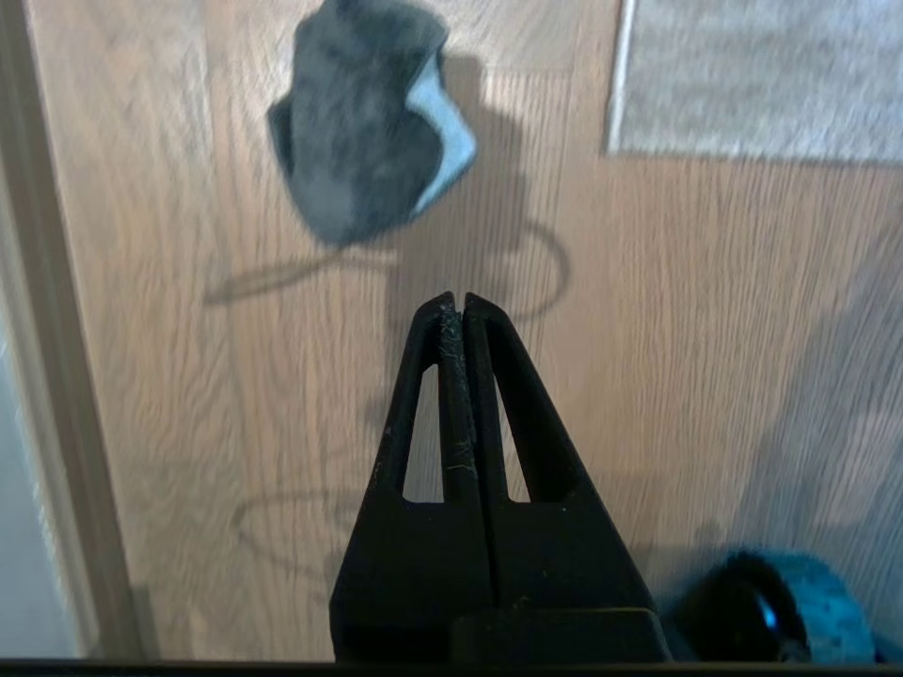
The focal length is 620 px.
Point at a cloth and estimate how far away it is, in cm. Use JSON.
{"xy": [369, 123], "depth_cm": 40.2}
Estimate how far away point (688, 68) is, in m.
0.419
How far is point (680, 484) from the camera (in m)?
0.560
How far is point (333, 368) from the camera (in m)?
0.513
